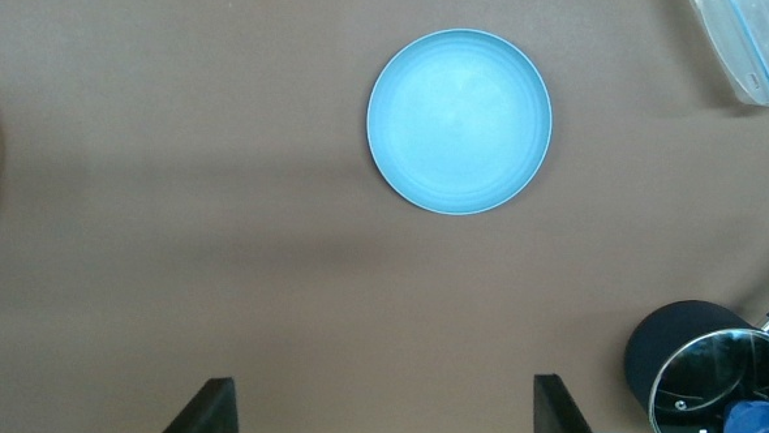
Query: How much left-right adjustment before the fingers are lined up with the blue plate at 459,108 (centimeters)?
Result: right 5.8
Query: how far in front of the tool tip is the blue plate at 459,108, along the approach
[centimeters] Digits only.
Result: 41.0
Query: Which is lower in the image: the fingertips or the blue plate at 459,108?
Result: the fingertips
